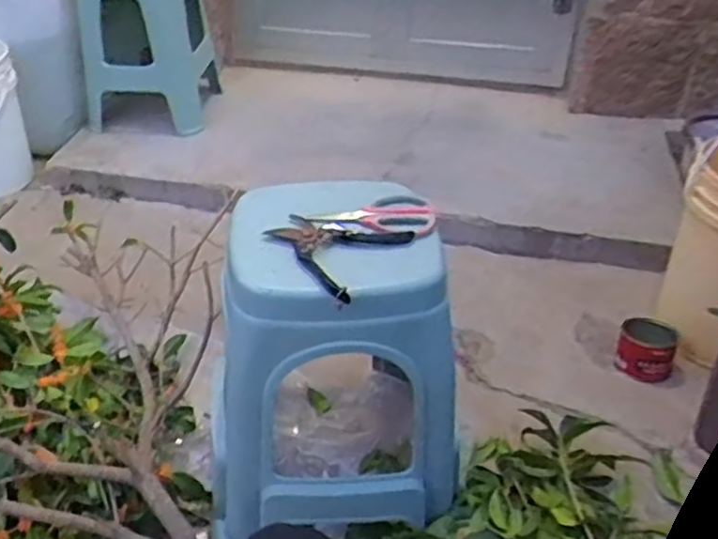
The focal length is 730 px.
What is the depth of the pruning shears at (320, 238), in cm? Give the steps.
Opposite edges: (265, 230), (349, 304)
True size across the view ≈ 14.0 cm
Size in pixels = sqrt((349 - 265)^2 + (304 - 230)^2) = 112 px
Distance = focal length * true size / size in pixels = 730 * 14.0 / 112 = 91.2 cm
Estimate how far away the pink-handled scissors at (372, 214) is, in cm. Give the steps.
Opposite edges: (291, 216), (433, 229)
True size across the view ≈ 18.5 cm
Size in pixels = sqrt((433 - 291)^2 + (229 - 216)^2) = 143 px
Distance = focal length * true size / size in pixels = 730 * 18.5 / 143 = 94.4 cm
